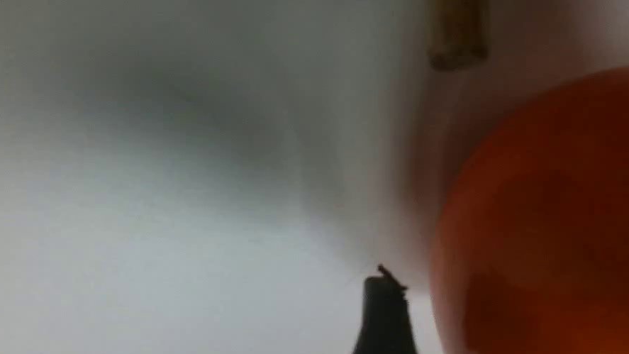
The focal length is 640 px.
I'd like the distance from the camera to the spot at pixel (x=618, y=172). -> 0.101 m
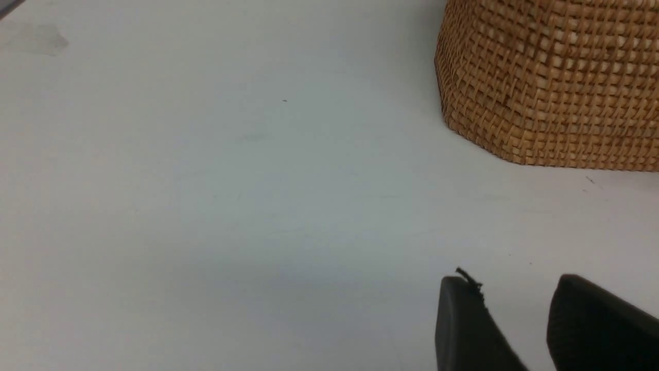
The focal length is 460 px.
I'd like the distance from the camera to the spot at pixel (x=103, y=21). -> 0.420 m
